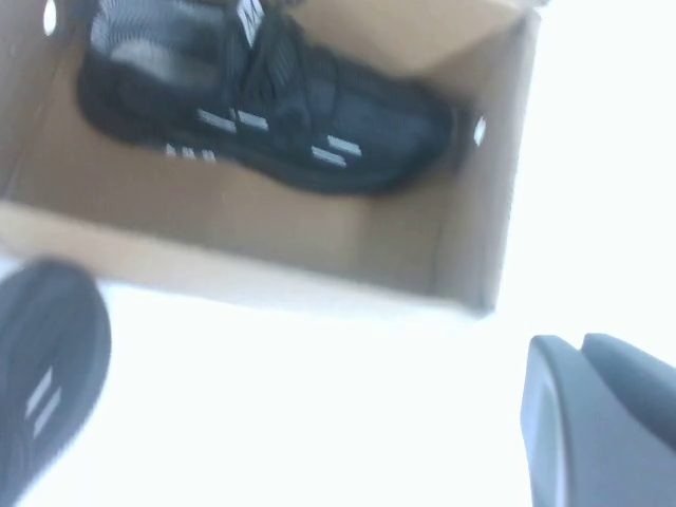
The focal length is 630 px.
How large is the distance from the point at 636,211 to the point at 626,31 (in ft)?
0.589

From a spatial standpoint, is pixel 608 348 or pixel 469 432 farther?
pixel 469 432

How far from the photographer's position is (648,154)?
537 mm

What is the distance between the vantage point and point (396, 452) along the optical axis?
0.429 m

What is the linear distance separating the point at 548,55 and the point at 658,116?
0.353 feet

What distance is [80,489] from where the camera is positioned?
0.396 meters

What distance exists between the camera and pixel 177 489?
0.401m

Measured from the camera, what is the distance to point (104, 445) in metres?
0.405

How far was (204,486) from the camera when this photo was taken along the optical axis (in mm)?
404

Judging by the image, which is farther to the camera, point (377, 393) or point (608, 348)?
point (377, 393)

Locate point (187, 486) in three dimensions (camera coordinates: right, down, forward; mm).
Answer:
(-89, 142, 403)

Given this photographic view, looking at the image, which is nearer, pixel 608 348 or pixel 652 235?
pixel 608 348

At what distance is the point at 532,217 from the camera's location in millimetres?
501

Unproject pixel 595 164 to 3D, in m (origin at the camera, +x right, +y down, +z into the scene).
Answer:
(0.219, -0.079, 0.526)

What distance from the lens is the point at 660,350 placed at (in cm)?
48.1

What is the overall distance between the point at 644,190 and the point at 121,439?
1.449ft

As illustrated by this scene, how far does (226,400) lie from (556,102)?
1.196ft
